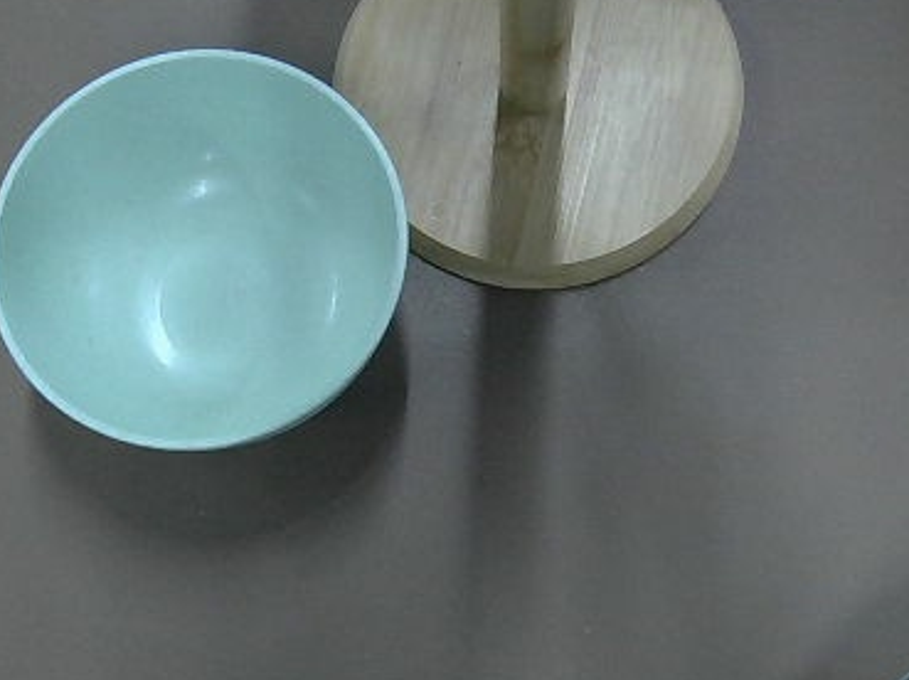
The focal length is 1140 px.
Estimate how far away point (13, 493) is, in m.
0.408
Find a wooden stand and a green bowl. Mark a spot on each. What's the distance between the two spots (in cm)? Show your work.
Wooden stand: pixel (538, 60), depth ≈ 37.9 cm
Green bowl: pixel (200, 220), depth ≈ 41.1 cm
Difference across the image ≈ 12.8 cm
Depth difference = 41.1 - 37.9 = 3.2 cm
Distance = √(difference across the image² + depth difference²) = √(12.8² + 3.2²) = 13.2 cm
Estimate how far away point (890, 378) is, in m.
0.402
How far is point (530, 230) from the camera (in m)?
0.408
